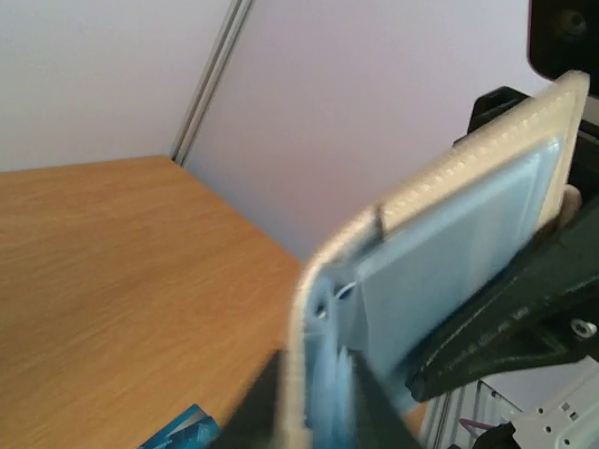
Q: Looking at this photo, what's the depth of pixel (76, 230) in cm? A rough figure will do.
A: about 63 centimetres
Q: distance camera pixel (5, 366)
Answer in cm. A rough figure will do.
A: about 43 centimetres
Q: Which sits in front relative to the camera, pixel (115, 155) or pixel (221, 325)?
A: pixel (221, 325)
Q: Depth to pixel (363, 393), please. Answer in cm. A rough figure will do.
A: about 7 centimetres
